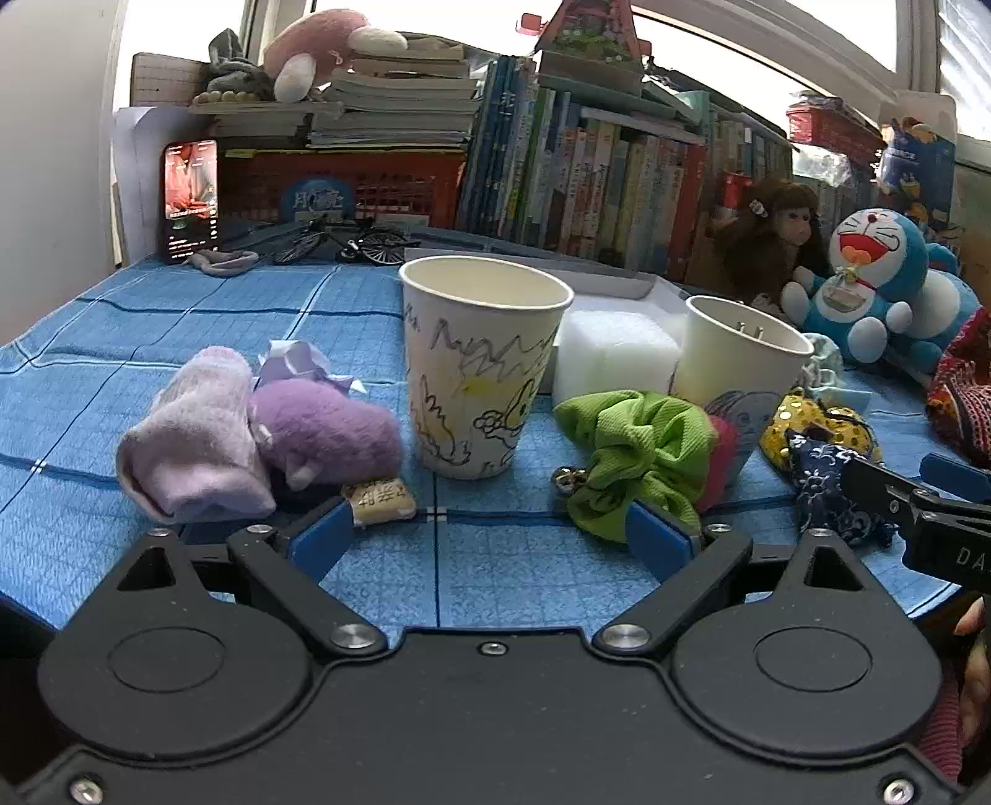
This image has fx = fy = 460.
Give the green scrunchie's coordinates in the camera frame, in meters, with axes x right, y down, z forward.
=> 0.065, 0.021, 0.180
How many meters is the paper cup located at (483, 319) from the camera along each axis? The axes are x right, y down, z forward; give signed x, y, z.
=> -0.004, -0.026, 0.172
